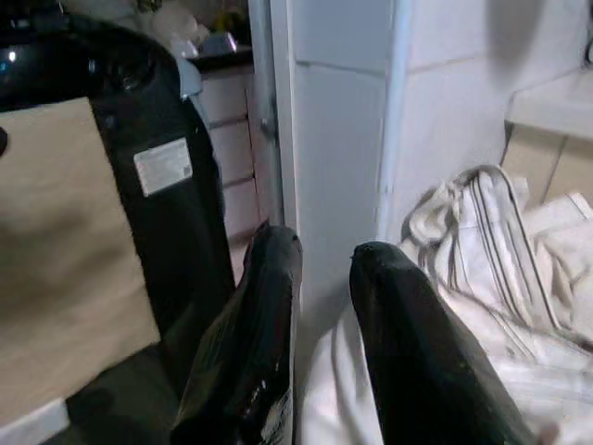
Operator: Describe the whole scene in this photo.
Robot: Two dark gripper fingers reach into an indoor space with a pale, tiled-looking wall and a light vertical frame in the middle. On the right is a rumpled pile of white fabric with dark stripes, below a pale ledge. On the left is a black object with a large tan panel and a small pale label, with some cluttered items on a dark surface behind it.
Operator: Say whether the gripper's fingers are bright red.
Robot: No, the gripper's fingers are black.
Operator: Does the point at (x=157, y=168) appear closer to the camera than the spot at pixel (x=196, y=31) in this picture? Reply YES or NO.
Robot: YES.
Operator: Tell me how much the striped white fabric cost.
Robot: Can't tell from the photo.
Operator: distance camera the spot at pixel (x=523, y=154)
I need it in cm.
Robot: ~43.8 cm.
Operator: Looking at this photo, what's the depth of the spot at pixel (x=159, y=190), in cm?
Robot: ~41.3 cm.
